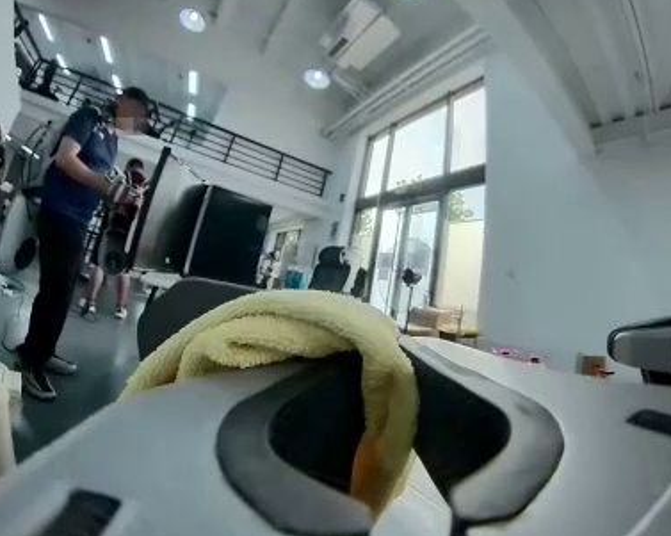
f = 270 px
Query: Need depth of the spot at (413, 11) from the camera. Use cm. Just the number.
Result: 321.2
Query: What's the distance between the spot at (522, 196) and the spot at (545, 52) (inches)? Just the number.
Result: 67.2
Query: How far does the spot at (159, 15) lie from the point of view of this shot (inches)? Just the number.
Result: 154.5
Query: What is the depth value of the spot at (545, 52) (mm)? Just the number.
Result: 1027
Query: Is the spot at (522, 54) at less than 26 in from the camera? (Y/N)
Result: N
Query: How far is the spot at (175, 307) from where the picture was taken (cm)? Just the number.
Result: 66.0
